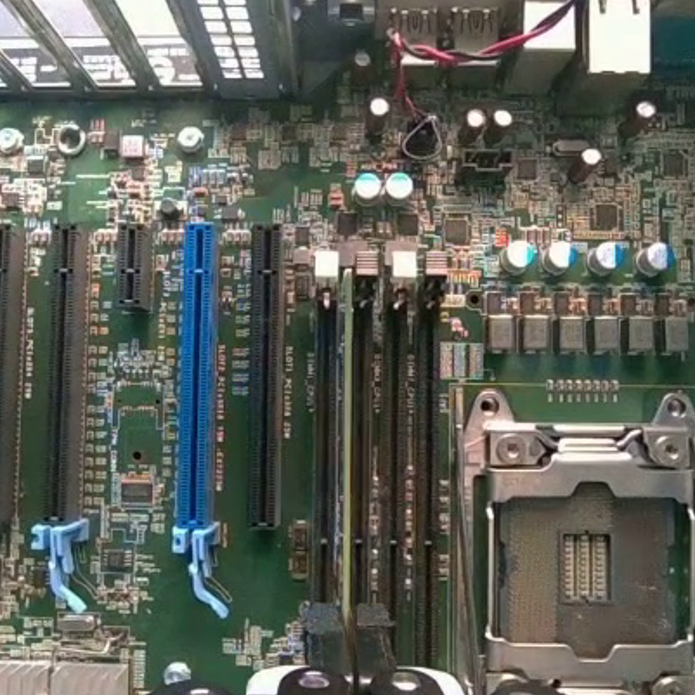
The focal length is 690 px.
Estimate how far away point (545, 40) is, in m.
0.186
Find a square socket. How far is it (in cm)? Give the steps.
Position in the image: (583, 553)
Endpoints: (583, 425), (596, 685)
Span in pixels = sqrt((596 - 583)^2 + (685 - 425)^2) = 260 px
True span: about 7.5 cm
Distance from the camera = focal length * true span / span in pixels = 690 * 7.5 / 260 = 19.9 cm
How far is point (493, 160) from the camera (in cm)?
20.6
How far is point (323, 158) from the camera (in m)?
0.215
